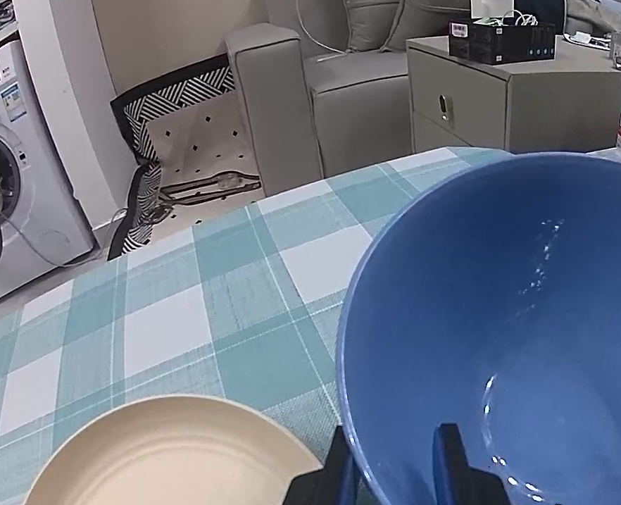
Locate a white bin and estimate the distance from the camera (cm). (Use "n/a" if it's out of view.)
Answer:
n/a
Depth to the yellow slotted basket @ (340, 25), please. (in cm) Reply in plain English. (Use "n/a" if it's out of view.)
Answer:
n/a
Does this frame include the large blue bowl?
Answer:
Yes
